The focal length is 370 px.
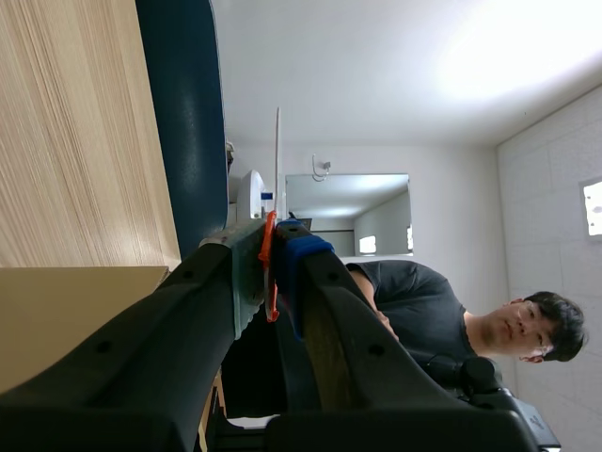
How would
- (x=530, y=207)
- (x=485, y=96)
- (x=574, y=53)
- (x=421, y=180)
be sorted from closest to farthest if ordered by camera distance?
(x=574, y=53) → (x=485, y=96) → (x=530, y=207) → (x=421, y=180)

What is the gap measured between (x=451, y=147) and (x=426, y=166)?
248mm

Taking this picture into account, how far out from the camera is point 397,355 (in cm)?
6.5

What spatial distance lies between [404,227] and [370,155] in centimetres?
61.5

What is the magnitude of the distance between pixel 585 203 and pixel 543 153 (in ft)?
1.495

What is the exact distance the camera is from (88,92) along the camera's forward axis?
31.5cm

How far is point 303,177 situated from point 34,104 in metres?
2.602

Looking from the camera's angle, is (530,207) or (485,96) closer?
(485,96)

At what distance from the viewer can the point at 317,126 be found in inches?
98.08

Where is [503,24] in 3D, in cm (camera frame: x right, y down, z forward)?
(78.4, -79.4, 144.4)

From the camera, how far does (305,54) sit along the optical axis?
1.679 metres

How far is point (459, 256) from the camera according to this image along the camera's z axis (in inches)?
108.08

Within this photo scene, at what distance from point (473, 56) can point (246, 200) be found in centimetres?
149.2

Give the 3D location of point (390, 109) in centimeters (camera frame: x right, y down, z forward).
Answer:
(51.3, -69.4, 223.6)

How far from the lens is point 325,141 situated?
9.066 ft

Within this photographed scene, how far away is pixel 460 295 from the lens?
271.9 cm

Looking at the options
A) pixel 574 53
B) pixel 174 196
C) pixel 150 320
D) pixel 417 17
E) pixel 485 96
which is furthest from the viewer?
pixel 485 96

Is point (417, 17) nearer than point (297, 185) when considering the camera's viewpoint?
Yes

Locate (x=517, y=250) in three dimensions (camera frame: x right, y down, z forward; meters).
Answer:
(1.500, 0.186, 2.592)

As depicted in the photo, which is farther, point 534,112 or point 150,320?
point 534,112

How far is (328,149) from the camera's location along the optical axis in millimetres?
2833

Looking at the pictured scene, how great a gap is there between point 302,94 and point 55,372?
2137 millimetres

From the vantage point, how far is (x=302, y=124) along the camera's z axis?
2475 mm
